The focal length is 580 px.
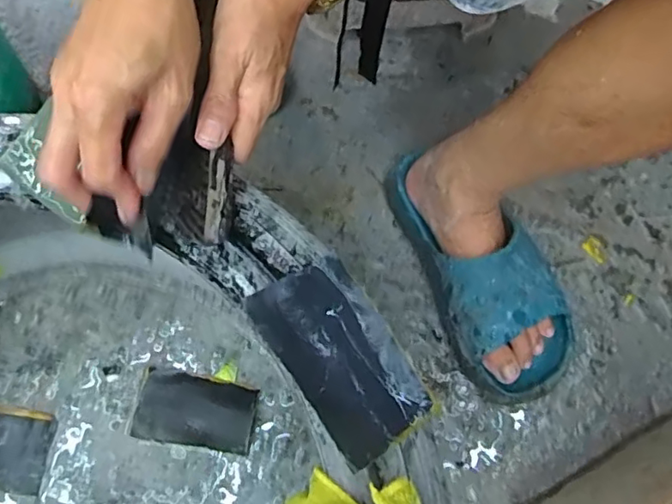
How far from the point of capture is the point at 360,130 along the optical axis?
0.66 meters

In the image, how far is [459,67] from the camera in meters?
0.68

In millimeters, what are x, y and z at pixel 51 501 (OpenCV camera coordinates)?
(-261, 228, 516)

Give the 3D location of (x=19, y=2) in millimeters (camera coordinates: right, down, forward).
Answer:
(-389, -306, 691)

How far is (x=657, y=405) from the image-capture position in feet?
1.83

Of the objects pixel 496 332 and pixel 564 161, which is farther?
pixel 496 332

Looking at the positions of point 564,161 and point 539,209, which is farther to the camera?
point 539,209

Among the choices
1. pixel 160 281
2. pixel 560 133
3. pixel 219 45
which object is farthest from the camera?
pixel 160 281

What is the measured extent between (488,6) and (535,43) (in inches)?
8.82

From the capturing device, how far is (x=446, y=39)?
2.255ft

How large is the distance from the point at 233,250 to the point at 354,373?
0.11 meters

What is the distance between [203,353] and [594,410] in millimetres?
379

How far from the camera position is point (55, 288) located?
58.4 cm

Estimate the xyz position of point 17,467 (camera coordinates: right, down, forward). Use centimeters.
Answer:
(-29.7, 20.1, 52.4)

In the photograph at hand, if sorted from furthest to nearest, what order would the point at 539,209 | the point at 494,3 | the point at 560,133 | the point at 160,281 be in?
1. the point at 539,209
2. the point at 160,281
3. the point at 494,3
4. the point at 560,133

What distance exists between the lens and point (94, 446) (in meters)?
0.53

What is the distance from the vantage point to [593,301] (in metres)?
0.59

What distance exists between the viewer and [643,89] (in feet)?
1.04

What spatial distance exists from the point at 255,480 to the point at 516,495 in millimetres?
240

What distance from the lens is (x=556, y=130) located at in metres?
0.39

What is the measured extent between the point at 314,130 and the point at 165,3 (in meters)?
0.36

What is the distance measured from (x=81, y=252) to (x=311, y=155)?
0.862 ft

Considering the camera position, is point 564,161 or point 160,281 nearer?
point 564,161
